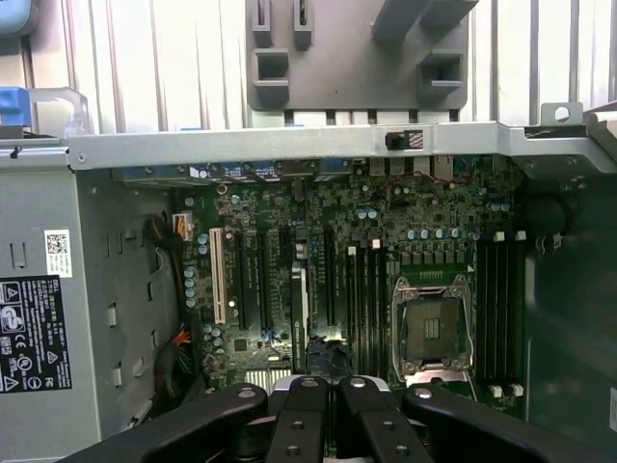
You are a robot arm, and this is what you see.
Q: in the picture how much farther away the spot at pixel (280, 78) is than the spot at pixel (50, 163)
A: around 5.6 in
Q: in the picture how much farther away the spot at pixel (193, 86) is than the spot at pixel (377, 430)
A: around 11.0 in
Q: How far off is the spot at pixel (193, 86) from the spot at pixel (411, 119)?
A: around 8.4 in
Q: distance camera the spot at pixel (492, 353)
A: around 14.5 in
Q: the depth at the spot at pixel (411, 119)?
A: around 14.5 in
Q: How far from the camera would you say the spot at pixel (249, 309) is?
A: around 14.1 in
